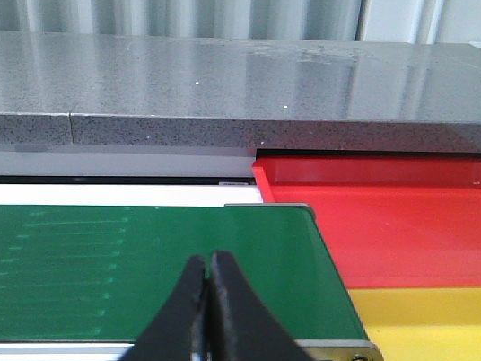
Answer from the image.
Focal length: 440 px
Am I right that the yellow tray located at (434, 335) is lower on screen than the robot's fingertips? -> yes
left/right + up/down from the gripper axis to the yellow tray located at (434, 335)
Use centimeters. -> right 17.0, then down 17.0
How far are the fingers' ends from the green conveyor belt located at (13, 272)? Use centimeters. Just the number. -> 22.7
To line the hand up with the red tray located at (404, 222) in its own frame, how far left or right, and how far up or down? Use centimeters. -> right 21.1, then down 15.7
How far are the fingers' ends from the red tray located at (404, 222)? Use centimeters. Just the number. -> 43.0
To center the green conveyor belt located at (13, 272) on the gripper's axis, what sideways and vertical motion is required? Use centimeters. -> left 13.3, then down 9.9
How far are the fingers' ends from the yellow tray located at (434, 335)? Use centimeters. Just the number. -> 29.9
